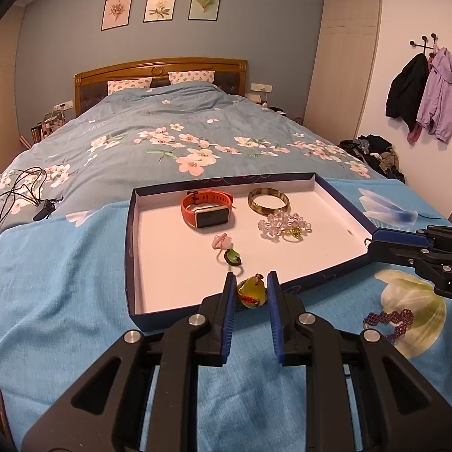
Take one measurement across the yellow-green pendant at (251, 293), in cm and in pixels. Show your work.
Real size ≈ 1.8 cm
Endpoints: (248, 278), (255, 308)
Size in pixels = √((255 - 248)² + (308 - 278)²) = 31 px
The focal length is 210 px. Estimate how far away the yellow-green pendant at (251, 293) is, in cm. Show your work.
Distance from the camera = focal length · real size / size in pixels = 210 · 1.8 / 31 = 12.2 cm
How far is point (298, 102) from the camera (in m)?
2.296
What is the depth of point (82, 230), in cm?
21.1
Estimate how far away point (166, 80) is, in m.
1.554
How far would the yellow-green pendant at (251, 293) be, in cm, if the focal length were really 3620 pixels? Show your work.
Distance from the camera = focal length · real size / size in pixels = 3620 · 1.8 / 31 = 210.2 cm
